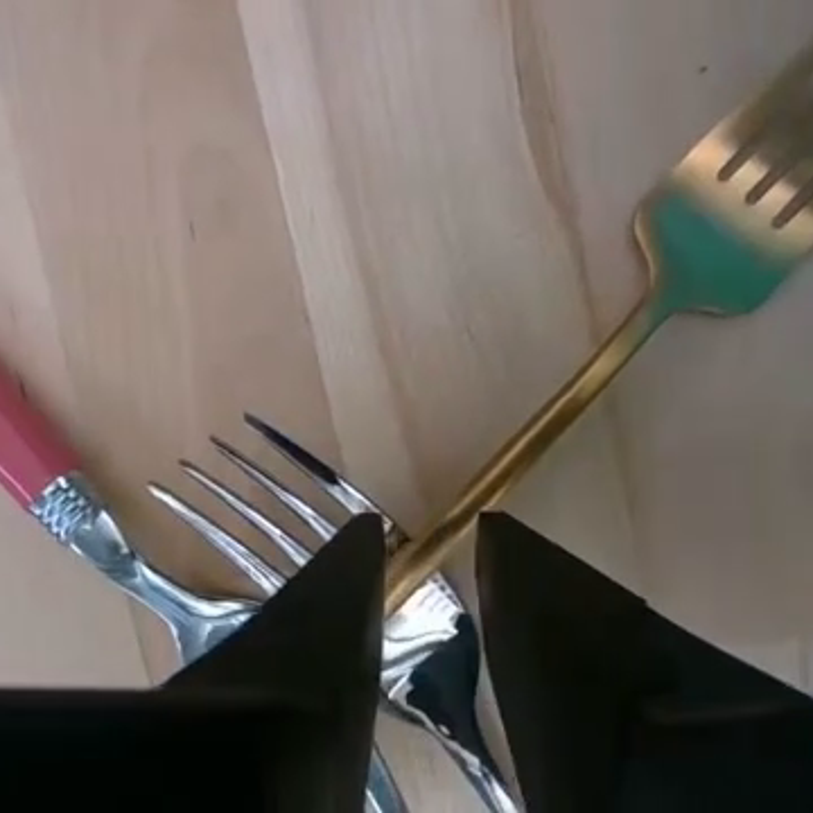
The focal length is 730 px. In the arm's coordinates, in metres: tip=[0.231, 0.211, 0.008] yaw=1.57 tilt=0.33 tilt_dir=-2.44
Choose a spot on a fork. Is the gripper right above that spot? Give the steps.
Fork: at (430, 633)
Going straight down, the gripper lands at: (438, 516)
Error right in the image ≈ -0.001 m
Error up in the image ≈ -0.019 m
Image right, in the arm's axes = (cos(yaw), sin(yaw)) = (cos(1.57), sin(1.57)) = (0.001, 1.000)
Image up, in the arm's axes = (-sin(yaw), cos(yaw)) = (-1.000, 0.001)
Move = error right * image right + error up * image up = -0.001 * (0.001, 1.000) + (-0.019) * (-1.000, 0.001) = (0.019, -0.001) m
New position = tip + move = (0.231, 0.211) + (0.019, -0.001) = (0.250, 0.210) m
Length of the move = sqrt(0.019^2 + (-0.001)^2) = 0.019 m
Lined up (within 0.02 m)? 0.019 < 0.02, so yes
